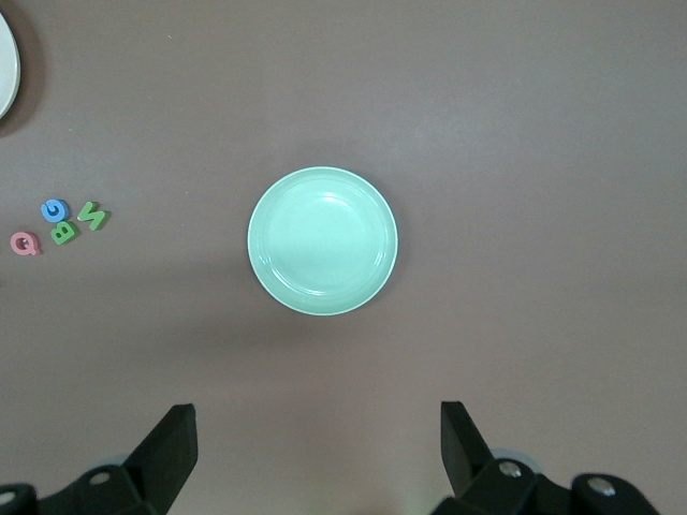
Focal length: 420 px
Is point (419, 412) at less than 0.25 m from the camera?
no

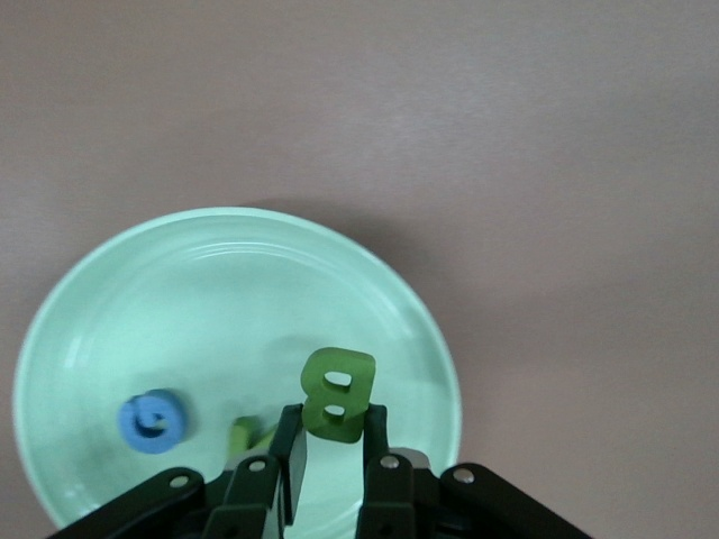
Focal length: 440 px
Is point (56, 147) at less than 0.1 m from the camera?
no

